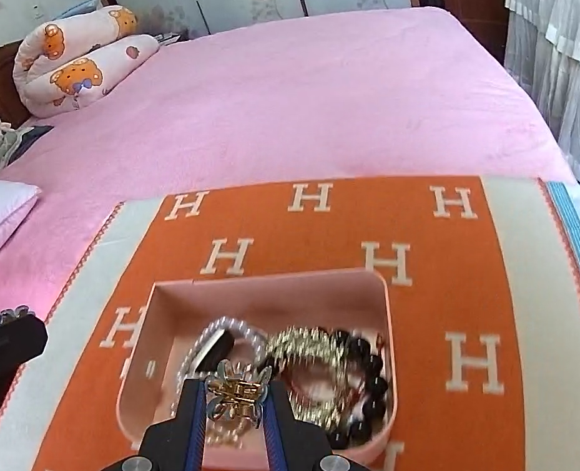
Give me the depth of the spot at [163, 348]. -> That's 11 inches.
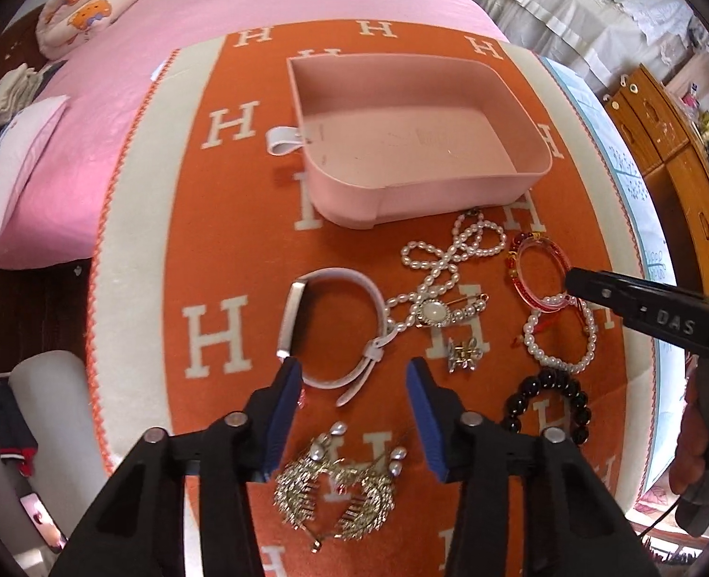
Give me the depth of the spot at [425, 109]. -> That's 8 inches.
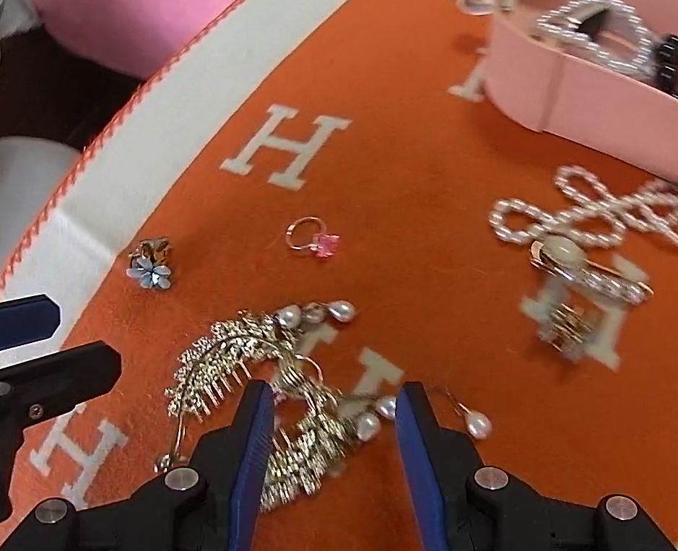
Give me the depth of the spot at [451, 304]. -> That's 6 inches.
